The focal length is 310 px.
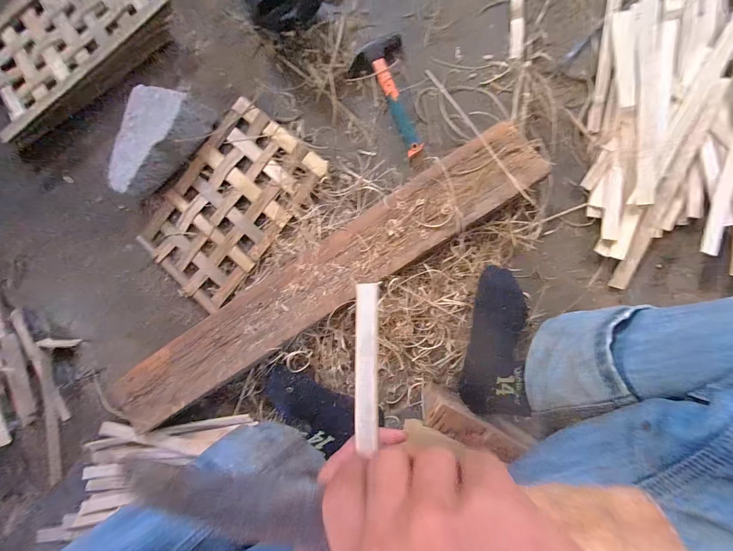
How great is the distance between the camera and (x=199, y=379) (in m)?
0.56

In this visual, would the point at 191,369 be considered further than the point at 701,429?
Yes

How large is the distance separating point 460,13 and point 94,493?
1111mm

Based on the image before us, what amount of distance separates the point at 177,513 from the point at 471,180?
22.95 inches

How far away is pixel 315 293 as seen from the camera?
20.89 inches

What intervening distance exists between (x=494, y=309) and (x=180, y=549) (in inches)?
19.85

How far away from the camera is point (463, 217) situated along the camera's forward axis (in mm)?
489

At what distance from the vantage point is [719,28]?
0.48m

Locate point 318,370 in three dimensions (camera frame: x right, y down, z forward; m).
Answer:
(-0.086, 0.169, 0.558)

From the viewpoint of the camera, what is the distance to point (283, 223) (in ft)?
1.86

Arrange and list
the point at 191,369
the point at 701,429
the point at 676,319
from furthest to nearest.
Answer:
the point at 191,369
the point at 676,319
the point at 701,429

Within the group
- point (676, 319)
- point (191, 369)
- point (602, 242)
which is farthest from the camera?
point (191, 369)

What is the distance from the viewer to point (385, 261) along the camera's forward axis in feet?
1.67

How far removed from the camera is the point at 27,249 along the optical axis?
2.245 feet

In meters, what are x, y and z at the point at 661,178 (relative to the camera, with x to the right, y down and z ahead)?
(0.453, -0.149, 0.481)

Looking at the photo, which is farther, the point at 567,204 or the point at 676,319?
the point at 567,204

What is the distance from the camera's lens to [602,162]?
509 mm

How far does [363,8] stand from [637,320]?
64.2 centimetres

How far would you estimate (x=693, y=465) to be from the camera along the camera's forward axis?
20.6cm

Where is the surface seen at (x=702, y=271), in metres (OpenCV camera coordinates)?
(0.527, -0.006, 0.493)

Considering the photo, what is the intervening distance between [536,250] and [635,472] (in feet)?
1.16

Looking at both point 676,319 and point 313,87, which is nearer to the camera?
point 676,319

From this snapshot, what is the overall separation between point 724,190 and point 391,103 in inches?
20.90
